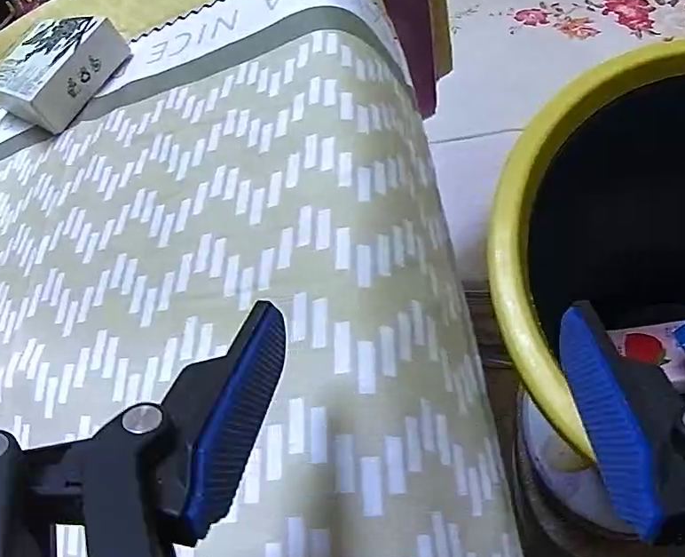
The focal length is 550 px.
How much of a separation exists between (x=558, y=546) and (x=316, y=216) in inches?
16.37

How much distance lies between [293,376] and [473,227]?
662 mm

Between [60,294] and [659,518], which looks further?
[60,294]

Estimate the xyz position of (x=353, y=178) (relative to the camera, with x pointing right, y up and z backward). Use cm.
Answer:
(0.4, 3.6, -19.4)

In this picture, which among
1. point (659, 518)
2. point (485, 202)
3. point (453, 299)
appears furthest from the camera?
point (485, 202)

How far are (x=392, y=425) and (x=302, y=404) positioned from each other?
27mm

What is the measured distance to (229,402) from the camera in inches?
3.60

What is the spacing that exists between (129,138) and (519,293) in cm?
20.2

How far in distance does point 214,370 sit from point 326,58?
0.177 metres

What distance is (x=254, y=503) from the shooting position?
14.5 cm

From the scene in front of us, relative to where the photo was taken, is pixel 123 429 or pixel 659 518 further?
pixel 123 429

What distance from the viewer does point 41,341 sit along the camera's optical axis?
0.207m

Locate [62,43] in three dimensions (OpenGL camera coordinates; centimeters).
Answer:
(-18.5, 13.8, -29.3)

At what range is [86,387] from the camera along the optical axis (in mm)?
186

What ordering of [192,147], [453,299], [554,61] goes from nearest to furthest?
1. [453,299]
2. [192,147]
3. [554,61]

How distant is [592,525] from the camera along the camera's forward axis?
0.374 m

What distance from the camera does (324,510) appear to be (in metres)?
0.137

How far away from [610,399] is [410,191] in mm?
139

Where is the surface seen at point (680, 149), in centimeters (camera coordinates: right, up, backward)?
(18.7, 6.6, -25.6)

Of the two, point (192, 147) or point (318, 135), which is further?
point (192, 147)

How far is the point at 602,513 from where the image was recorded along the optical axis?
0.356m

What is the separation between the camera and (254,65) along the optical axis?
252mm

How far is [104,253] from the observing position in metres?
0.220
